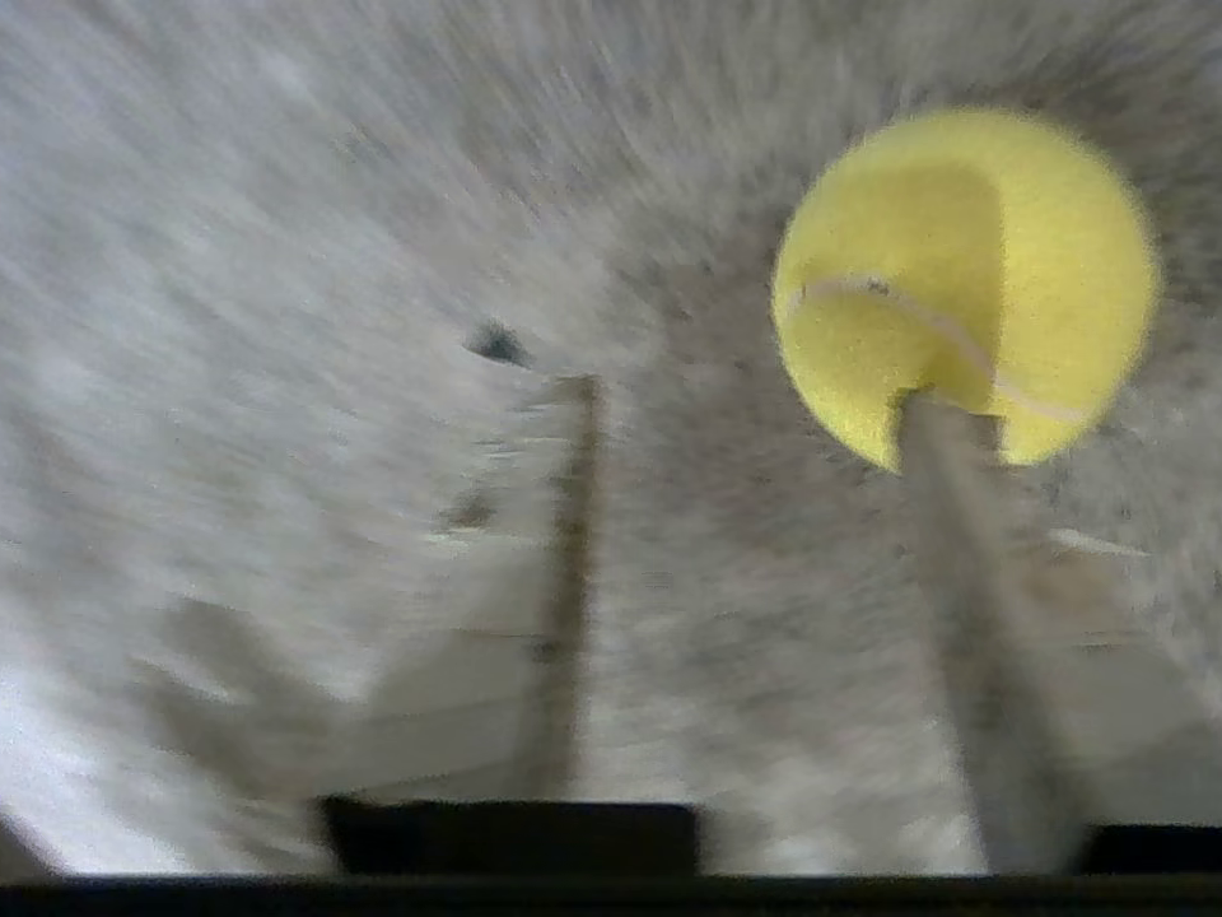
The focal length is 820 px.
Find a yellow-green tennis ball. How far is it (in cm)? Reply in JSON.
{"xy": [964, 265], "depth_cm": 13.2}
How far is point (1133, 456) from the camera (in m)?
0.187
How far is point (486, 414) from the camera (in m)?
0.256
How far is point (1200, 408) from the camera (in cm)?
17.7
